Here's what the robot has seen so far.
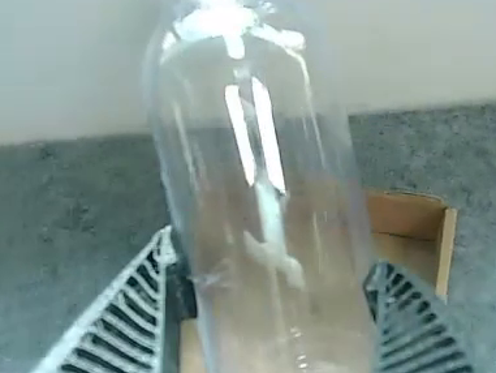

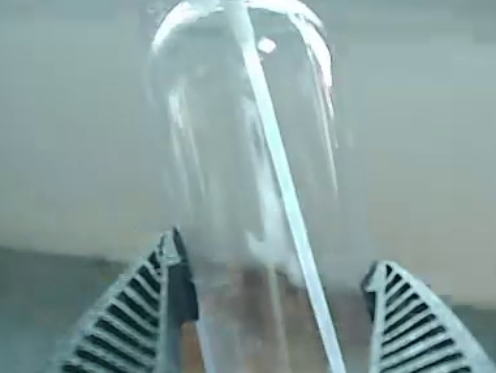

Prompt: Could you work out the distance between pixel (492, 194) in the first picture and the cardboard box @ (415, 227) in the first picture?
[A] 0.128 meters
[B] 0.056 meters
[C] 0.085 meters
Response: [B] 0.056 meters

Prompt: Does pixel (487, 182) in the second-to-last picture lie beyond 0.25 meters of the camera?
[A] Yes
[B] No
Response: [A] Yes

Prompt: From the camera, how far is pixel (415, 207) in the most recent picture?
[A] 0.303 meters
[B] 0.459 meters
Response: [B] 0.459 meters

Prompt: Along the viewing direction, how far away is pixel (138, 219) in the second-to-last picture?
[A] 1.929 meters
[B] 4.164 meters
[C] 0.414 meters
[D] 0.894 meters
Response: [C] 0.414 meters

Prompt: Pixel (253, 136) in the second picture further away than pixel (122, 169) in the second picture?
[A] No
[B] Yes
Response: [A] No

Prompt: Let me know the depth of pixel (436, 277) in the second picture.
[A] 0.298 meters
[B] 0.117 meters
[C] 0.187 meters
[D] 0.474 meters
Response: [D] 0.474 meters

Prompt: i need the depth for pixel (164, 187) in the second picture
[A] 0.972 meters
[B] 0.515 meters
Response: [B] 0.515 meters

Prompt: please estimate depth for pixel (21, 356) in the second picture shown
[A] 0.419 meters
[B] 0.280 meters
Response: [A] 0.419 meters

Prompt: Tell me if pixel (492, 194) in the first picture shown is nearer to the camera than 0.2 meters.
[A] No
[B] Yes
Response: [A] No

